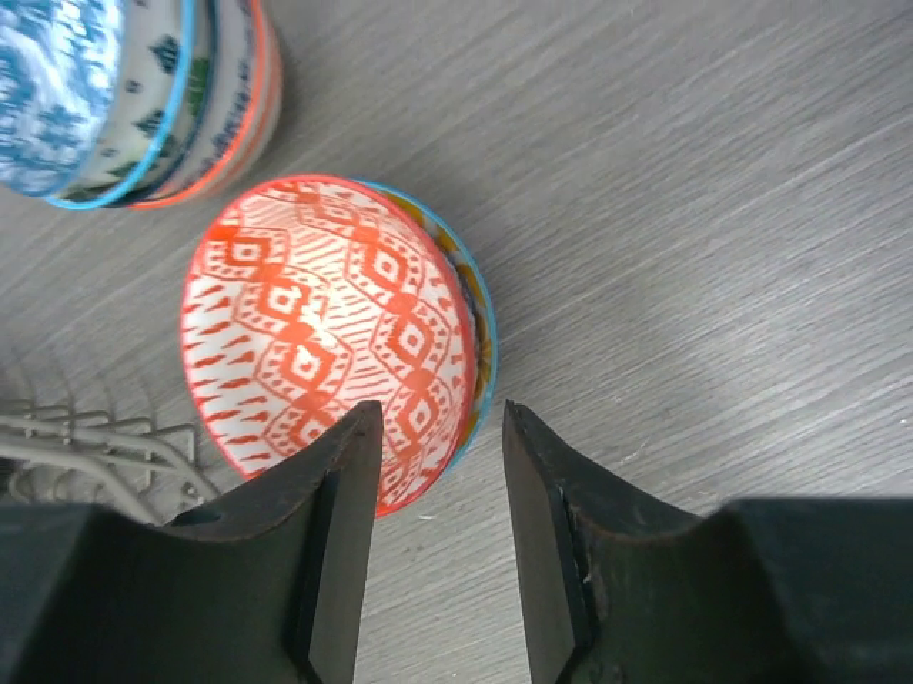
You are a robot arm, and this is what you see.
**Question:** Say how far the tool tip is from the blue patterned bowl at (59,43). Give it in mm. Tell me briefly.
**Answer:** 230 millimetres.

